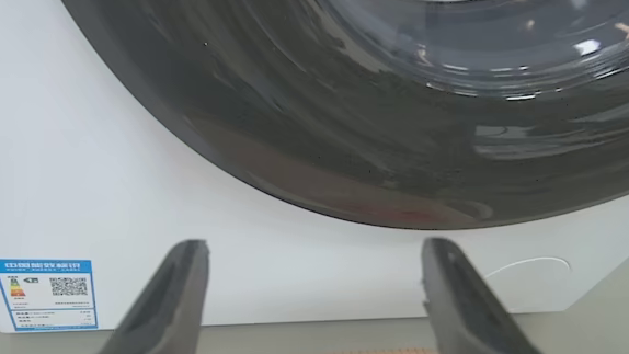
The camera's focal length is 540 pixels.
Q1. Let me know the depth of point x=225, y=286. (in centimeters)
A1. 44.1 centimeters

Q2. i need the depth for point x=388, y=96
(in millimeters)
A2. 311 millimeters

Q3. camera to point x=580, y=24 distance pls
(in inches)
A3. 13.0 inches

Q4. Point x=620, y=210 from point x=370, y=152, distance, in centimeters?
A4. 29.8 centimeters

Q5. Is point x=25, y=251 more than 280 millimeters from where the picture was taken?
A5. Yes

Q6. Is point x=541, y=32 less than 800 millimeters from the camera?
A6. Yes

